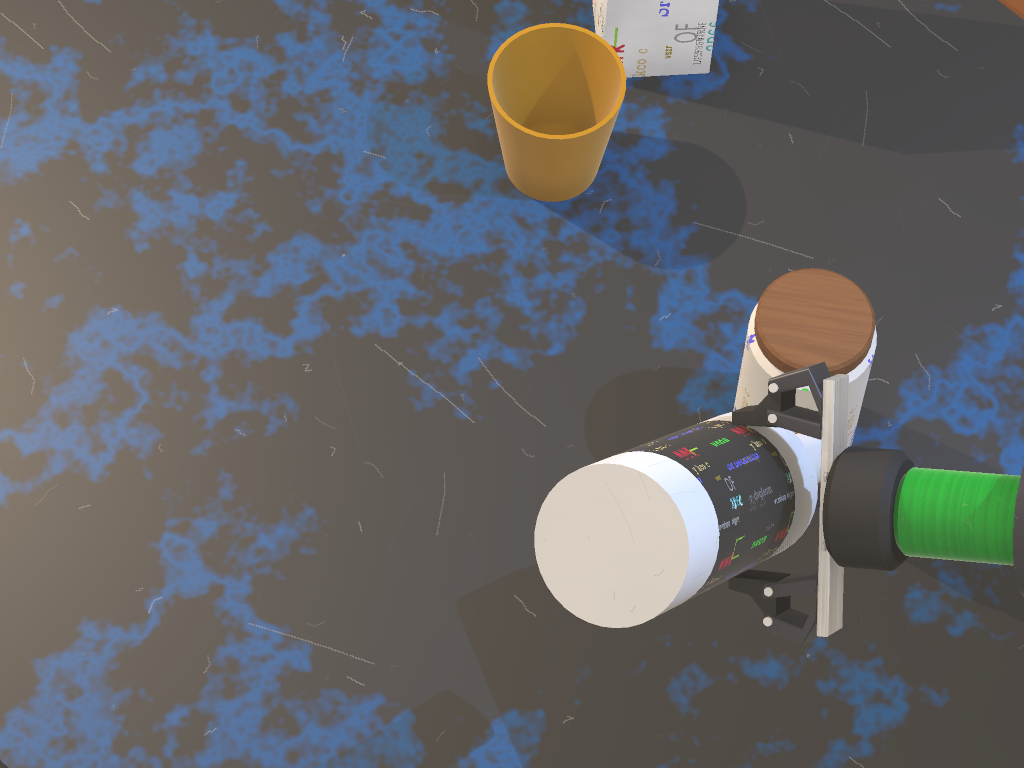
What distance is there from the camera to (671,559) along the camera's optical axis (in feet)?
4.91

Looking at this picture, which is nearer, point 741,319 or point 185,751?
point 185,751

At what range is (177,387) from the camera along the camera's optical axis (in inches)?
81.67

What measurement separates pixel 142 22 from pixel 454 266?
280mm

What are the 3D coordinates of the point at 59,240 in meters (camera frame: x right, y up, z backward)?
(-0.290, 0.092, -2.123)

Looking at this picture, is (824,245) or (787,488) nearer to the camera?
(787,488)

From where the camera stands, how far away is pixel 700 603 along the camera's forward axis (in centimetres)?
201.2

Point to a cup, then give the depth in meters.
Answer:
[555,100], 2.152 meters

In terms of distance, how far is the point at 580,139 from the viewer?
6.766 feet

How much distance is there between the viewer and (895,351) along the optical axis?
2099mm

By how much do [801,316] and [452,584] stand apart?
0.891 feet

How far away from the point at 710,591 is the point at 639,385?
0.15 metres

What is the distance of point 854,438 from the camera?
206.9cm

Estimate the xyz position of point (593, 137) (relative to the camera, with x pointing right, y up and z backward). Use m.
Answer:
(0.051, 0.154, -2.069)

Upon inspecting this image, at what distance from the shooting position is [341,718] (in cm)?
197.1

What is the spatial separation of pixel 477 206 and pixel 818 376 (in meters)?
0.57

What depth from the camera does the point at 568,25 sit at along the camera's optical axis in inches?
82.55
